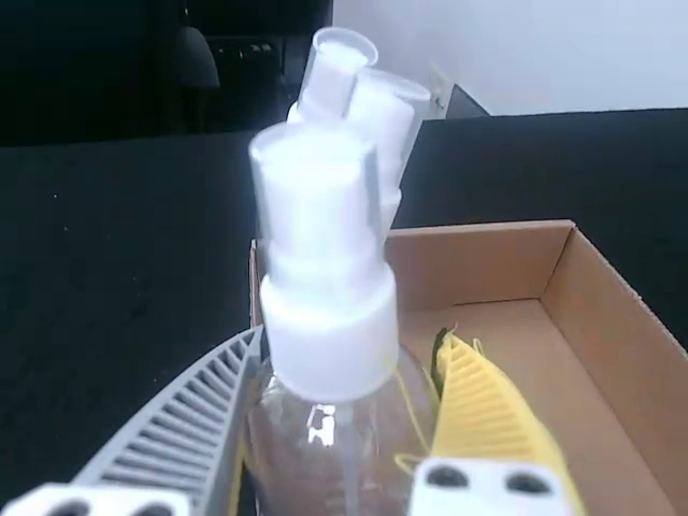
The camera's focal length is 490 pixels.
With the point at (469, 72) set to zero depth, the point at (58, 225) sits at -93.5 cm.
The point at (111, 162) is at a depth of 36.2 cm.
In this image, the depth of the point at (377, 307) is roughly 8.9 cm.
